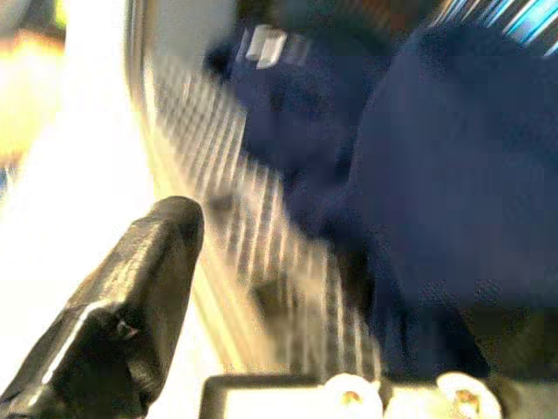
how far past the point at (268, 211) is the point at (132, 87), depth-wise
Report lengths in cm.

6.2cm

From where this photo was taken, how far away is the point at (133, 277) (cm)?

6.2cm

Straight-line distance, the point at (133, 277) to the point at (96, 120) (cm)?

23.6cm

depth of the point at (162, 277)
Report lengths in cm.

6.8cm

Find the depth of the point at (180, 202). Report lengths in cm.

9.9cm

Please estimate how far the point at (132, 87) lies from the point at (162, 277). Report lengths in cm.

19.6cm

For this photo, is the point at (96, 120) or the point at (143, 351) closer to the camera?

the point at (143, 351)

